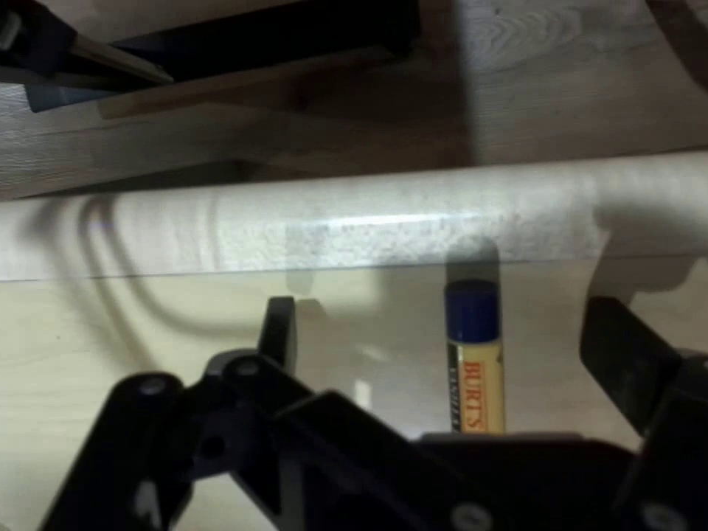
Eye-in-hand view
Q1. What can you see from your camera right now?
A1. I can see my black gripper fingers, a Burt's lip balm tube with a blue cap, a pale tabletop with a rounded edge, and some dark objects over by the wood-look floor.

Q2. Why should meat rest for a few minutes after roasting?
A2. Resting lets the juices settle back through the meat, so less runs out when it's carved.

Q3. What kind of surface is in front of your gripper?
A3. It's a pale, light wood-coloured surface with a rounded, shiny edge.

Q4. Of the surface at column 561, row 205 and the surface at column 27, row 424, which one is farther from the camera? Answer in a sentence.
A4. It would be the surface at column 27, row 424.

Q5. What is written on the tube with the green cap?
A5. The tube's cap is actually blue, and the red lettering on it reads "BURT'S".

